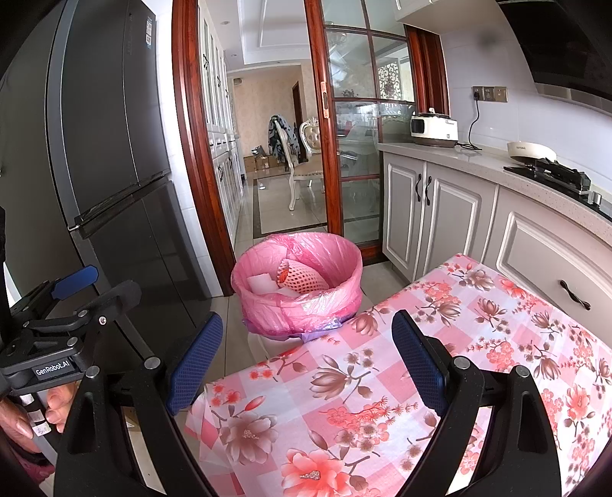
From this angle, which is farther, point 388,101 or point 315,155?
point 315,155

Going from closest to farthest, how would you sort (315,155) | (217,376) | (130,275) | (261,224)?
1. (130,275)
2. (217,376)
3. (261,224)
4. (315,155)

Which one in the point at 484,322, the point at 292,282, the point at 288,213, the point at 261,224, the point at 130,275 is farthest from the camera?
the point at 288,213

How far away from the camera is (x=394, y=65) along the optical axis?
1.091 m

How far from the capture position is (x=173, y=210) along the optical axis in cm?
100.5

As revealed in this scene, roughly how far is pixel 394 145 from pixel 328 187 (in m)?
0.471

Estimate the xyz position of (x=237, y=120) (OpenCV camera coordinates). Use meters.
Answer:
(-1.679, -3.092, 4.728)

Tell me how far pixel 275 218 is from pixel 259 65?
3.553 m

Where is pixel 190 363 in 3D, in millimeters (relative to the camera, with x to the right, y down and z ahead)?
(-44, 41, 73)

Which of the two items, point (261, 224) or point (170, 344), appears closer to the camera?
point (170, 344)

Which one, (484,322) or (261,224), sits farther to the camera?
(261,224)

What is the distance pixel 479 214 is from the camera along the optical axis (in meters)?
0.636

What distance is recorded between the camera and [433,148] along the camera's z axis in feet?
3.174

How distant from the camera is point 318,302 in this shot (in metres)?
0.330

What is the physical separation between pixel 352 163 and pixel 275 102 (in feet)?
15.312

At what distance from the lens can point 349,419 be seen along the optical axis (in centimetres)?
23.3

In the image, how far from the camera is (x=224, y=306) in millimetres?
1352

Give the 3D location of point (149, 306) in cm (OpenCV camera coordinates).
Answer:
(-53.4, 18.1, 64.6)

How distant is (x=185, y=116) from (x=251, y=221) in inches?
66.21

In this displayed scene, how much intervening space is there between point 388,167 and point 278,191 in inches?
103.38

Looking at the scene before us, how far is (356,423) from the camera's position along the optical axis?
226 millimetres

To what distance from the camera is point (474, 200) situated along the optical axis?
646 mm

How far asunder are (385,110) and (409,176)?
58.9 centimetres
